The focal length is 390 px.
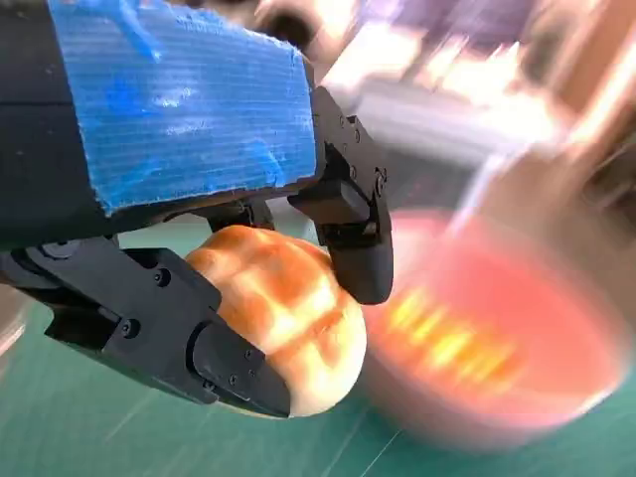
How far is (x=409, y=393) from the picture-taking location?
222 mm

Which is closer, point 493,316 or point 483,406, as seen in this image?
point 483,406

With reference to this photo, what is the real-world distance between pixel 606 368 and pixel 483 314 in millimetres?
94

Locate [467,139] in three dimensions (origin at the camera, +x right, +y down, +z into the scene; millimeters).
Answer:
(379, -255, 976)

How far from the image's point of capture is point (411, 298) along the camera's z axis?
1.062ft

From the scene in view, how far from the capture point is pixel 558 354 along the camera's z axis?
0.917 feet

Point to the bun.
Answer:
[288, 328]

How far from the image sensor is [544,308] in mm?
307

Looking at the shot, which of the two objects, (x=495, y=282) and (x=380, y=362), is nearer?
(x=380, y=362)

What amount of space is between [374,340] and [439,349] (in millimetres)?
86

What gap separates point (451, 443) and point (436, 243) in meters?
0.159

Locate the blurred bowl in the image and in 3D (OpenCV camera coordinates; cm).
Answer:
(497, 348), at (14.1, 8.4, 30.3)

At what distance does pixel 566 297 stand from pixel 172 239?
1.128 ft

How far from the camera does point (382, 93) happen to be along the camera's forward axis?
35.66 inches

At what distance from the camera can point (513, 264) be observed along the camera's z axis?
331 millimetres

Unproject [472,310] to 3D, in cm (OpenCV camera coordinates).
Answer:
(13.3, 5.9, 33.2)

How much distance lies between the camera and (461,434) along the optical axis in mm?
229

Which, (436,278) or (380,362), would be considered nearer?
(380,362)

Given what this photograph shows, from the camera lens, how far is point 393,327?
0.966ft
